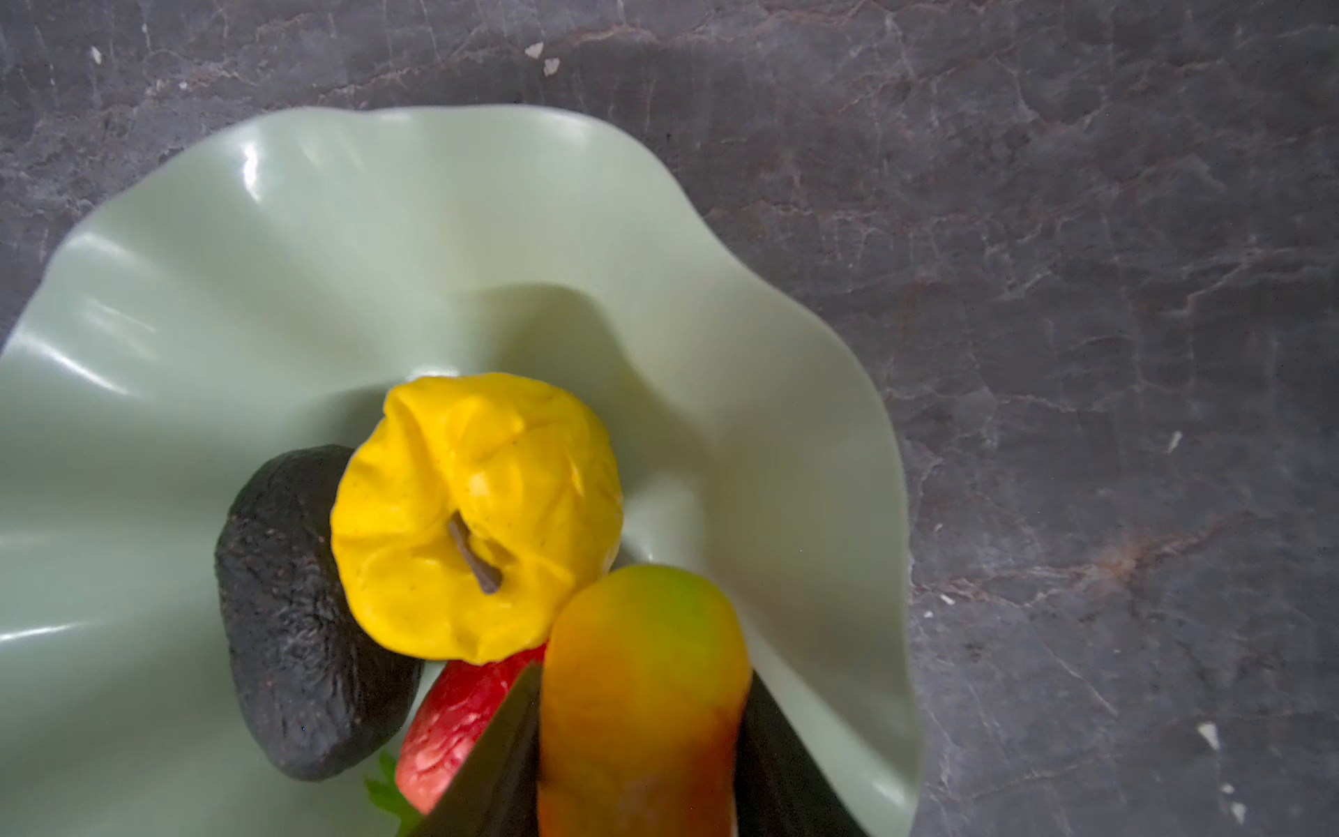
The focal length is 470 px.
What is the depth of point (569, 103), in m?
0.152
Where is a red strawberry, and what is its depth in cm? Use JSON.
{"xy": [462, 702], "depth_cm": 12.5}
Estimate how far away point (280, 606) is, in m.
0.122
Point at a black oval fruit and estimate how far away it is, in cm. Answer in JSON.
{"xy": [328, 690], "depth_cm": 12.4}
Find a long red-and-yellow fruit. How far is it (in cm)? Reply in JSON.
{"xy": [648, 672], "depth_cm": 7.3}
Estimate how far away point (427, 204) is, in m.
0.109
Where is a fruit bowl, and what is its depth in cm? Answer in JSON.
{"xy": [337, 254], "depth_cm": 11.7}
